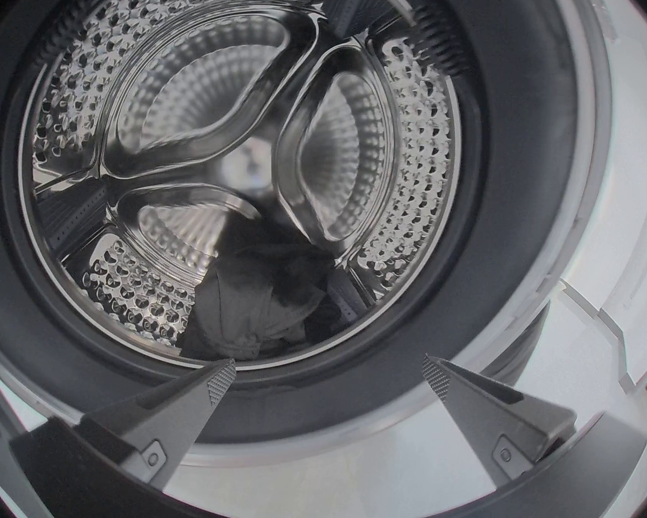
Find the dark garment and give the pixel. (x=257, y=303)
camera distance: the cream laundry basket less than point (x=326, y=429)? not in the image
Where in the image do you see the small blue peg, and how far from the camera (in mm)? not found
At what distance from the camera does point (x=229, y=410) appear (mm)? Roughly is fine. 136
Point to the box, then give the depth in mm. no box in this image
